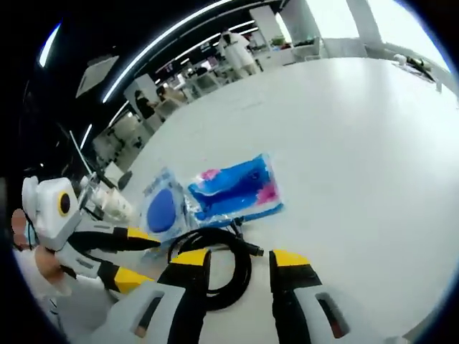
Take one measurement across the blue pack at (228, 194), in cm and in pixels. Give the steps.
Physical size ≈ 13.1 cm
Edges: (188, 207), (274, 181)
Apparent size = √((274 - 188)² + (207 - 181)²) = 90 px
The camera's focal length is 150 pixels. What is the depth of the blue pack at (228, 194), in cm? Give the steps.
Depth = focal length · physical size / apparent size = 150 · 13.1 / 90 = 21.8 cm
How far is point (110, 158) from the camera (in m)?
3.783
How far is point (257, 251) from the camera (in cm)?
13.6
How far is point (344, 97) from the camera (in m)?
0.277
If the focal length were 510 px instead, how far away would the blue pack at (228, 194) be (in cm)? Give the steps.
Depth = focal length · physical size / apparent size = 510 · 13.1 / 90 = 74.2 cm
